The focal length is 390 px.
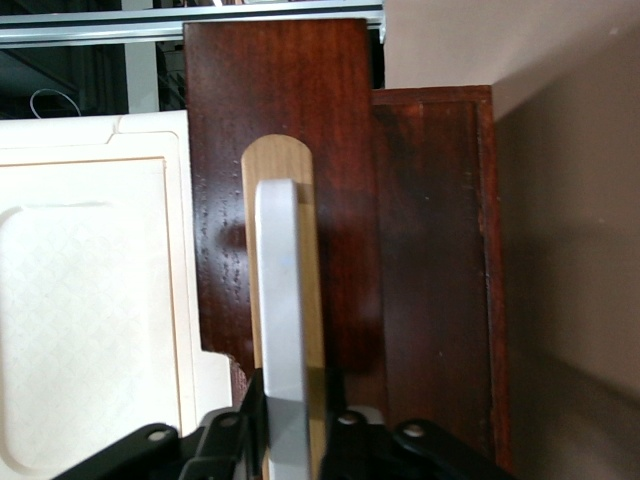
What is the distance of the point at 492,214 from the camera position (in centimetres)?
28.0

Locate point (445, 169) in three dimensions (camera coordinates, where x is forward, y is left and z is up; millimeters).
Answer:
(282, -89, 55)

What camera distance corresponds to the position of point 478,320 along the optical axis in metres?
0.287

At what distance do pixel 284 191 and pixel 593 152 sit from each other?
0.144 m

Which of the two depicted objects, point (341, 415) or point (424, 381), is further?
point (424, 381)

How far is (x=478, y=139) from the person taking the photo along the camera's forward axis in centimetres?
28.0

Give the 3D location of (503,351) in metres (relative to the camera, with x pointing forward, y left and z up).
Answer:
(0.284, -0.133, -0.078)

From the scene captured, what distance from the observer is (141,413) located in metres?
0.301

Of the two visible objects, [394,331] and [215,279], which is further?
[394,331]

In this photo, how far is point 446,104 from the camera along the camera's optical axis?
279 millimetres

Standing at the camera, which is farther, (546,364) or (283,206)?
(546,364)

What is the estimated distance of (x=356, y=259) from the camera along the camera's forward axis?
165 millimetres

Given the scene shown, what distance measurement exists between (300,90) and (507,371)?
244mm

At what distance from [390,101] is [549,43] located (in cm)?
10.5

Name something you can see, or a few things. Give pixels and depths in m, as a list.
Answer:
- handle [280, 299]: 0.135 m

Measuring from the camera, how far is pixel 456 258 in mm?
285

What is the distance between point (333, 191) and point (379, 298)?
5.0cm

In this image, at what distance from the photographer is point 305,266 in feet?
0.482
